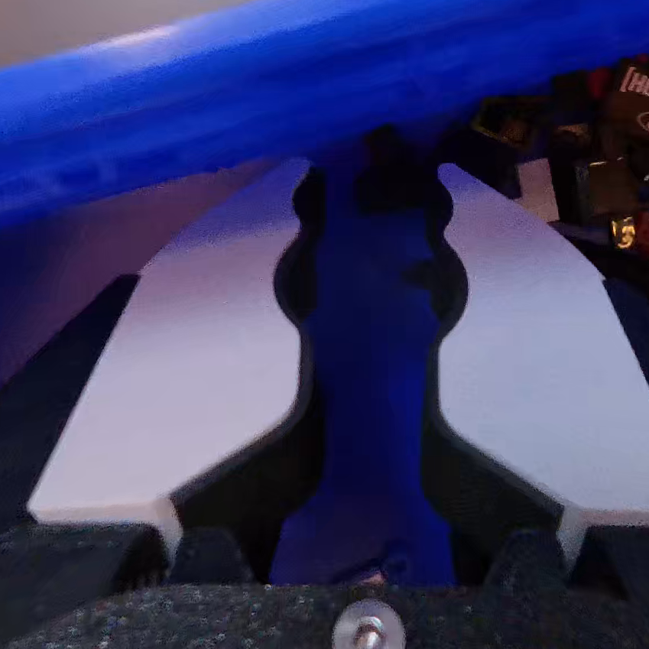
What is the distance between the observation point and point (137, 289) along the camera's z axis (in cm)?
9.3

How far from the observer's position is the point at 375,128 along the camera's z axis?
0.135 m

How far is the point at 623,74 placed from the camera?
126 millimetres

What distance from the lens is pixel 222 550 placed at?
64 mm

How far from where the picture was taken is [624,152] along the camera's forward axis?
0.437 feet
